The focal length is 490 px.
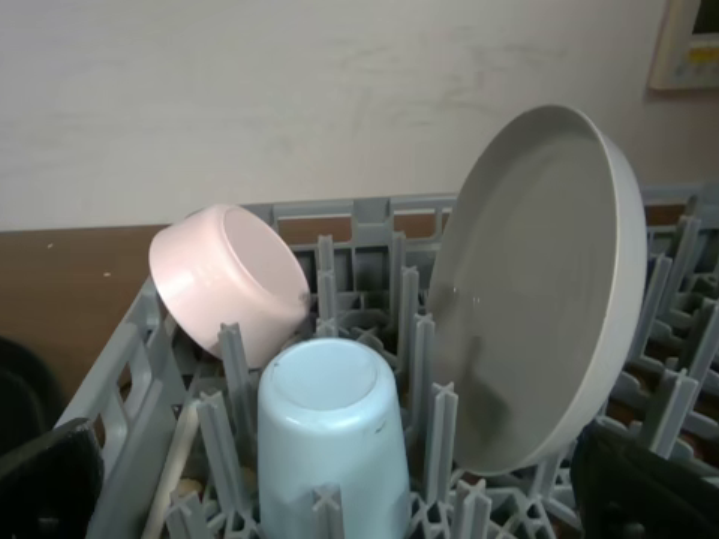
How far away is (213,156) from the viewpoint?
59.3cm

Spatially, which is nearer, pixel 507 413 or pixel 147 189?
pixel 507 413

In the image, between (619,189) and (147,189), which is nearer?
(619,189)

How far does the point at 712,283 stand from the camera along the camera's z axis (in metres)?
0.44

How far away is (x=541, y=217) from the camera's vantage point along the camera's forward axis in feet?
0.85

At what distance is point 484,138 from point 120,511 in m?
0.53

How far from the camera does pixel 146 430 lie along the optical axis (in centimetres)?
25.3

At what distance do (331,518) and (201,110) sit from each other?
0.51m

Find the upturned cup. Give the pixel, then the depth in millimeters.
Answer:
(327,412), 188 millimeters

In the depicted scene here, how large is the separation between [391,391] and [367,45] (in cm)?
45.1

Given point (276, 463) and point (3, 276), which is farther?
point (3, 276)

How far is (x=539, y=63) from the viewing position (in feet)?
1.83

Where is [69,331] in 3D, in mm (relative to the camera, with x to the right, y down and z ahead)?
(-262, 56, 422)

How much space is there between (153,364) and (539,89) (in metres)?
0.51

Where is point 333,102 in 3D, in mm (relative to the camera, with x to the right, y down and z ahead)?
(-32, -196, 569)

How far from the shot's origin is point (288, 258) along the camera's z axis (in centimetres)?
35.7

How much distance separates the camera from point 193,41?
20.83 inches

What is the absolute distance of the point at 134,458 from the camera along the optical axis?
0.782 ft
